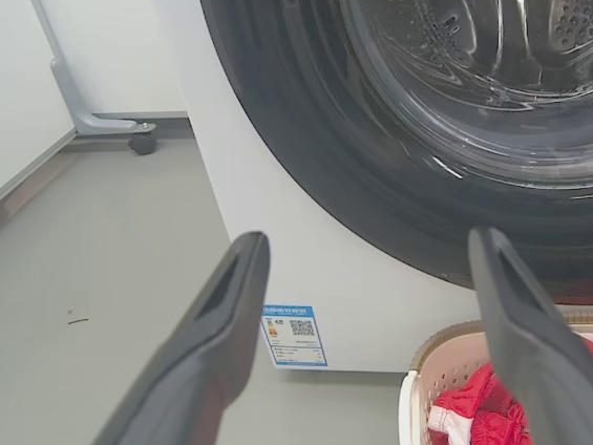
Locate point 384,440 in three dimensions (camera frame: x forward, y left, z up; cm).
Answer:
(51.6, -8.9, -21.7)

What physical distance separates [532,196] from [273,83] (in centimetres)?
22.1

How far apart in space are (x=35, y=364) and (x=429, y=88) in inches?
19.84

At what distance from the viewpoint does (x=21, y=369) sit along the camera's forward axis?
1.934 ft

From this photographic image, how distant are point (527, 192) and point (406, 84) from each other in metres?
0.13

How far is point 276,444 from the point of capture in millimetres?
525

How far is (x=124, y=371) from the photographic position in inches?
23.03

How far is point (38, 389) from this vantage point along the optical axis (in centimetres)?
57.0

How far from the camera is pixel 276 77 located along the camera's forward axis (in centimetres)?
37.3

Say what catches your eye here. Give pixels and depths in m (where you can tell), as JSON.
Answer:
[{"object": "door", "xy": [277, 48], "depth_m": 0.361}, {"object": "white washing machine", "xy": [319, 280]}]

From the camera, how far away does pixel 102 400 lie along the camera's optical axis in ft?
1.84

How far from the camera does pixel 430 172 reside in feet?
1.34

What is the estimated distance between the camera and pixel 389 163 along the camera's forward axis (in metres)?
0.41

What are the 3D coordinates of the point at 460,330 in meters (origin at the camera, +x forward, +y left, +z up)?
(0.461, -0.151, -0.099)

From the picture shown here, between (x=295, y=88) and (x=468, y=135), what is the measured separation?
0.477ft
